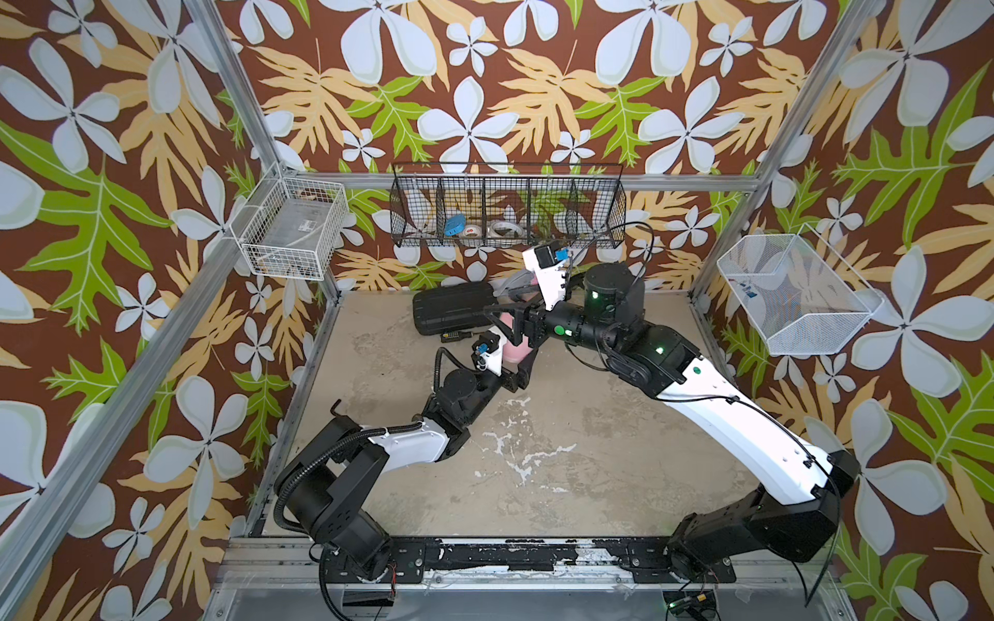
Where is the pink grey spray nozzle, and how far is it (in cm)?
(520, 285), 65.0 cm
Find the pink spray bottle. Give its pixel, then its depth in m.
(512, 353), 0.751 m
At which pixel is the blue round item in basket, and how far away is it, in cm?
(454, 225), 97.0 cm
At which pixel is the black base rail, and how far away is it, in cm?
(408, 562), 75.2 cm
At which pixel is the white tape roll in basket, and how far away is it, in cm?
(502, 228), 100.7 cm
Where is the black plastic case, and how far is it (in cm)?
(452, 307), 111.6 cm
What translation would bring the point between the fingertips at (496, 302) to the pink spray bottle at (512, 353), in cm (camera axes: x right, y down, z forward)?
3.2, 9.2, 13.1
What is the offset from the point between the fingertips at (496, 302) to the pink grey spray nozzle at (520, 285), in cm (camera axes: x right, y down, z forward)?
4.1, -3.1, 3.1
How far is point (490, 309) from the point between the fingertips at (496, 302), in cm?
4.5
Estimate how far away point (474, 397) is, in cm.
63.8
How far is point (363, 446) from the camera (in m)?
0.502
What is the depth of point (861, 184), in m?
0.698
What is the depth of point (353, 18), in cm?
71.2
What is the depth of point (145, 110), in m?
0.596
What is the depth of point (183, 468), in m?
0.664
